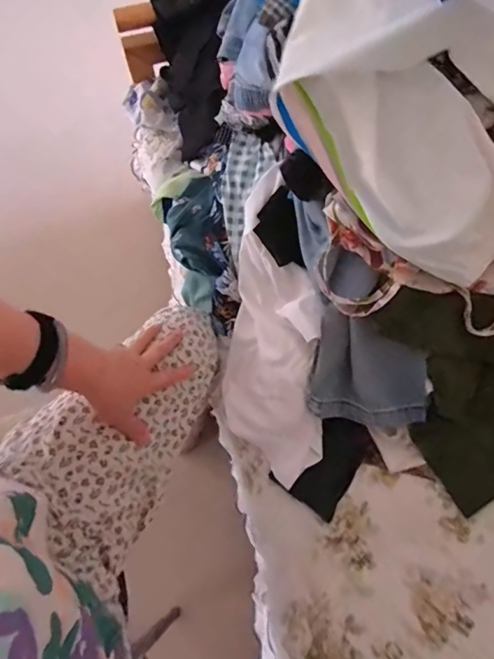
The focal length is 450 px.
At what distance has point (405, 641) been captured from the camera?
0.620m

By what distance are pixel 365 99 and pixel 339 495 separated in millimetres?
507

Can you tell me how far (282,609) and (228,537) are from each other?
0.362 m

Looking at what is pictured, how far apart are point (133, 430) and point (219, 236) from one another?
0.293 m

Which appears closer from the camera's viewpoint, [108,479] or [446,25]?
[446,25]

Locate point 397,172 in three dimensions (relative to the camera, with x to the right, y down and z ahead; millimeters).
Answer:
(160, -170, 453)

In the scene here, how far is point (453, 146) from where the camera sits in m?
0.432

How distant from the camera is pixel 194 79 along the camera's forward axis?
756 millimetres

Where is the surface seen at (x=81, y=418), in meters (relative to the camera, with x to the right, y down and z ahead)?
(-0.191, 0.095, 0.548)

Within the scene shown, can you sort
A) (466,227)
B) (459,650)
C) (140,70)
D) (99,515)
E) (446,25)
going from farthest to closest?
(140,70)
(459,650)
(99,515)
(466,227)
(446,25)

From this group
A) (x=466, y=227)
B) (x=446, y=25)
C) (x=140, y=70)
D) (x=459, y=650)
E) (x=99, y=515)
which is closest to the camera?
(x=446, y=25)

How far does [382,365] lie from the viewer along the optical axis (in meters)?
0.617

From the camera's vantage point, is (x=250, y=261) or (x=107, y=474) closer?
(x=107, y=474)

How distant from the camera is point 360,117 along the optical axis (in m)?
0.438

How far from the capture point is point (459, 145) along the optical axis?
1.415 ft

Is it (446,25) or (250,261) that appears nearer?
(446,25)

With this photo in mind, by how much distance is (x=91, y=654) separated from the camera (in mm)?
353

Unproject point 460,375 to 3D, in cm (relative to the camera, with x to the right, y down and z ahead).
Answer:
(28.5, 5.4, 61.8)

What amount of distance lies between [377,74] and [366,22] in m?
0.053

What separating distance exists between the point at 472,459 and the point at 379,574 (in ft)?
0.637

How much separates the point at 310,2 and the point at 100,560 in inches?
24.80

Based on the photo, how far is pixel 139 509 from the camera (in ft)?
1.896

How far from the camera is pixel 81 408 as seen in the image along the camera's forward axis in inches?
21.81
